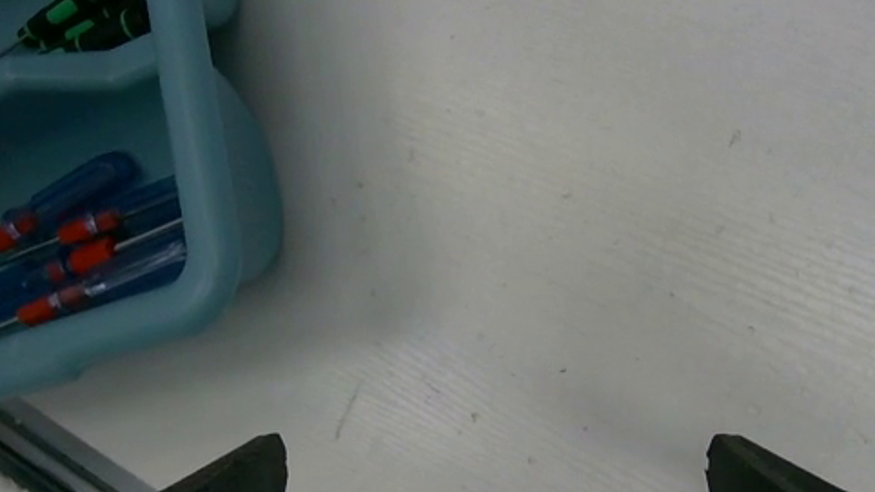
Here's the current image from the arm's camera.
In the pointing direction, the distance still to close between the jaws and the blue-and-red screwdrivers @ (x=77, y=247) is 200 mm.
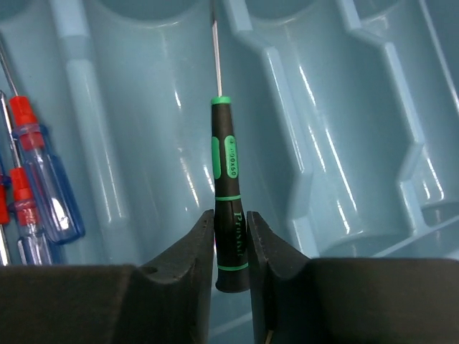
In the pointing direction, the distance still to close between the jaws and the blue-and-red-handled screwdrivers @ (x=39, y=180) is 35 mm.
